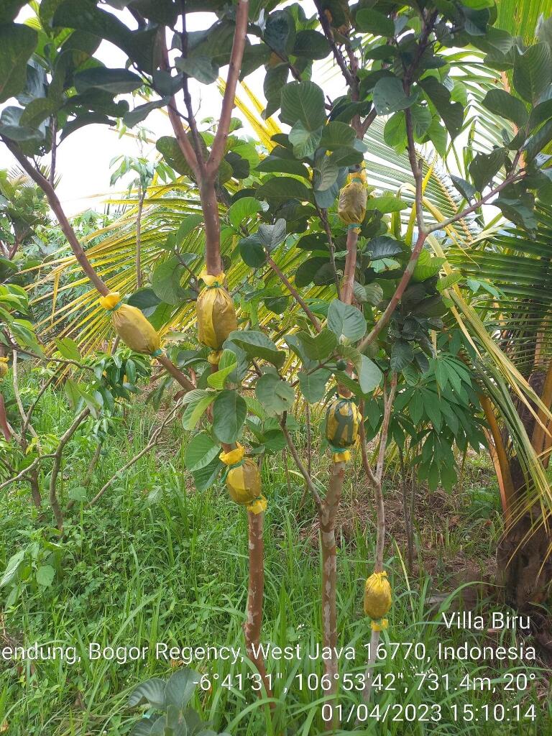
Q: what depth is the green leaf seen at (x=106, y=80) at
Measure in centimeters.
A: approx. 93.5 centimeters
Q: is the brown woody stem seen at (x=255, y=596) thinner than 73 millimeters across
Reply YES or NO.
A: YES
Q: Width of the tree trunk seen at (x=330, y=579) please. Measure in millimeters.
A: approx. 28 millimeters
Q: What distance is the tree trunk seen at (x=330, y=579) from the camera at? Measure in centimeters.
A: approx. 132.2 centimeters
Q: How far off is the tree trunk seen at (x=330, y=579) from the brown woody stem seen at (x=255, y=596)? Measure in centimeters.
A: approx. 16.9 centimeters
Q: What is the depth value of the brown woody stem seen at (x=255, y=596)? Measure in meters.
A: approx. 1.259 meters
